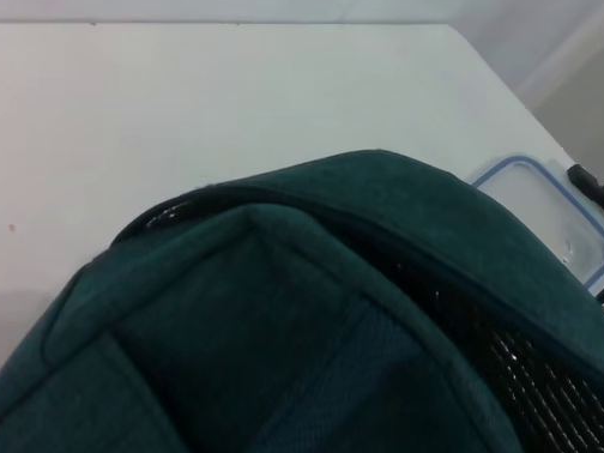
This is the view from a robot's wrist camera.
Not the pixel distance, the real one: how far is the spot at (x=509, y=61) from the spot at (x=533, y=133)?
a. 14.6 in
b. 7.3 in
a.
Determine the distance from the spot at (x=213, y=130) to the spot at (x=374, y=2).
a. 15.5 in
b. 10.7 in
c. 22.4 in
b.
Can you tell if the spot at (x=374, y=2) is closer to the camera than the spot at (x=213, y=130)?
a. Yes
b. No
b.
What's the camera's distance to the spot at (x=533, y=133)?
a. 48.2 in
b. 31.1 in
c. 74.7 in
b.
